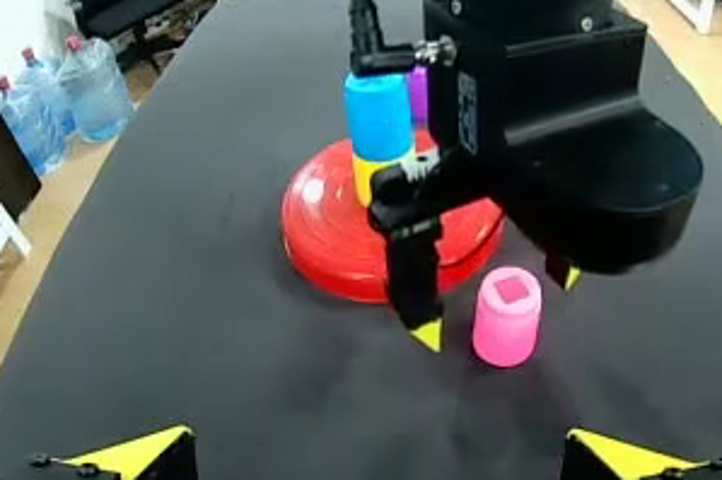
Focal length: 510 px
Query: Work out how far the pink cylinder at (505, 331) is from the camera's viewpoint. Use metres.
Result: 0.281m
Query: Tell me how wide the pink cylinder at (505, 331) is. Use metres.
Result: 0.035m
